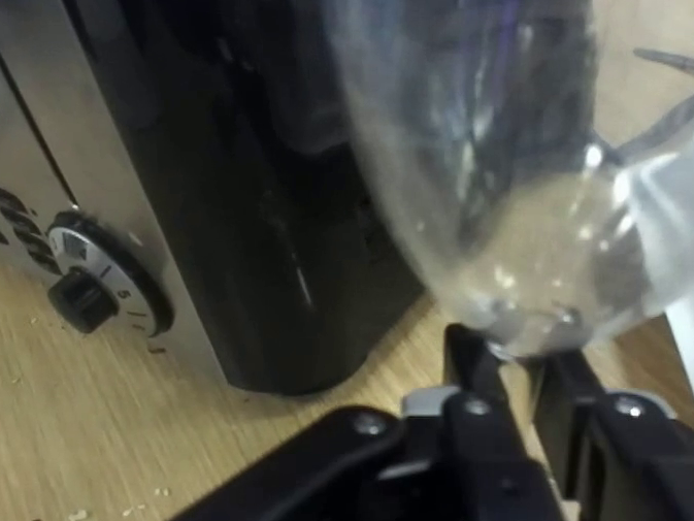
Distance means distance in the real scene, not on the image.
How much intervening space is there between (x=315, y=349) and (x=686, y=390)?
0.117 meters

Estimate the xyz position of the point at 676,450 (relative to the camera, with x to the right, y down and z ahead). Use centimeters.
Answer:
(5.0, 2.9, 11.1)

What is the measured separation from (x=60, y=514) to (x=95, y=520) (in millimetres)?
13

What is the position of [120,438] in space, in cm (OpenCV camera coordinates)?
(-7.8, 6.2, 26.4)

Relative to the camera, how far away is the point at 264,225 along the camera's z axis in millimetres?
207

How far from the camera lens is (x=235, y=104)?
18.2cm

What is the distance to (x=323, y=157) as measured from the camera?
0.667 feet

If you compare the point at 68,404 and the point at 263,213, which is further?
the point at 68,404

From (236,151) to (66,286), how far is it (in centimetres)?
9.0

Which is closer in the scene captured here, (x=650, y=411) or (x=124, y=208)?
(x=650, y=411)

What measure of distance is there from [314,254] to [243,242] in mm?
23

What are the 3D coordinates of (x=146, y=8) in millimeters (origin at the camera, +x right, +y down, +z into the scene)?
(-42, -53, 163)

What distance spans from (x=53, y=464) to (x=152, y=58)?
15.7 cm

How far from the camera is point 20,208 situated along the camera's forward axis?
0.271m

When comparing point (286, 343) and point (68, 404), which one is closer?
point (286, 343)

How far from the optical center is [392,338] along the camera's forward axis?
272 mm

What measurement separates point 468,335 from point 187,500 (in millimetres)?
127

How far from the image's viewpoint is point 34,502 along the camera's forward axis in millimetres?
252

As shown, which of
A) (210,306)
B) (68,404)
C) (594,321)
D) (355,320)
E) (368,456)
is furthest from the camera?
(68,404)

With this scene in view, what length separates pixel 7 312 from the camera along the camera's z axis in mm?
326

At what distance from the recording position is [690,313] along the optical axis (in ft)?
0.680

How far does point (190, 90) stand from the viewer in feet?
0.583

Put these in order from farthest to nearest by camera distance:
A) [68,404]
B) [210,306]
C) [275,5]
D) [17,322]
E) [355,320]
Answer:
[17,322]
[68,404]
[355,320]
[210,306]
[275,5]
